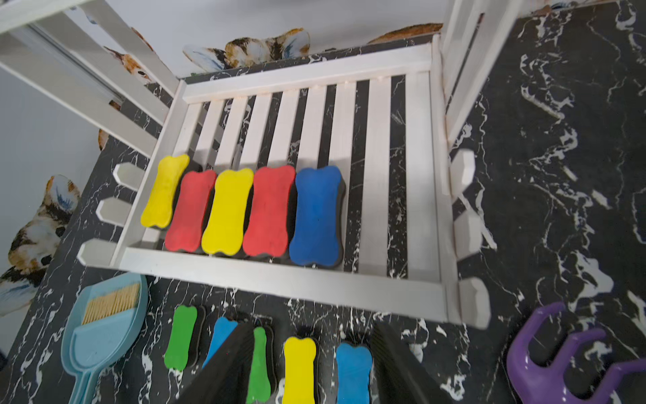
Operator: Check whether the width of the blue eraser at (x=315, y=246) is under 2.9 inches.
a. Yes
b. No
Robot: a
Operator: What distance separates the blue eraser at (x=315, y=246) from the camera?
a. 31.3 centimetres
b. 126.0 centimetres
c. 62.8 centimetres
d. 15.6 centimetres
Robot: d
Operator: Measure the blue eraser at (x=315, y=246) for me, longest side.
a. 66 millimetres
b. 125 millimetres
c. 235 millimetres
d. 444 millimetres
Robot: a
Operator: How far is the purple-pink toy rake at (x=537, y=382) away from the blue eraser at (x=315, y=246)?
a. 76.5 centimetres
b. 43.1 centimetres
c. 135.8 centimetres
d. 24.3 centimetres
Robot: d
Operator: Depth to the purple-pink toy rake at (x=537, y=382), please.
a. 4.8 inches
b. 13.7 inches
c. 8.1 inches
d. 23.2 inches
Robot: c
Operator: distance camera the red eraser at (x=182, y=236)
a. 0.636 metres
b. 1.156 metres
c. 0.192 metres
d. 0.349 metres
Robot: c
